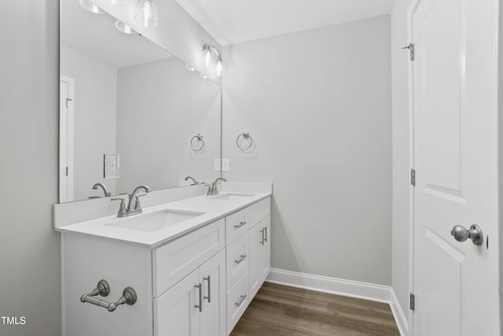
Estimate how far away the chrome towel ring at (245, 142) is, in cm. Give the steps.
Endpoints: (244, 131), (244, 151)
Real size ≈ 20.7 cm
Apparent size = 151 - 131 = 20 px
Focal length ≈ 230 px
Depth = focal length * real size / apparent size = 230 * 20.7 / 20 = 238.1 cm
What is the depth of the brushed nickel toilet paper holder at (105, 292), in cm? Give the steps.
Endpoints: (79, 300), (136, 295)
Real size ≈ 22.1 cm
Apparent size = sqrt((136 - 79)^2 + (300 - 295)^2) = 57 px
Depth = focal length * real size / apparent size = 230 * 22.1 / 57 = 89.2 cm
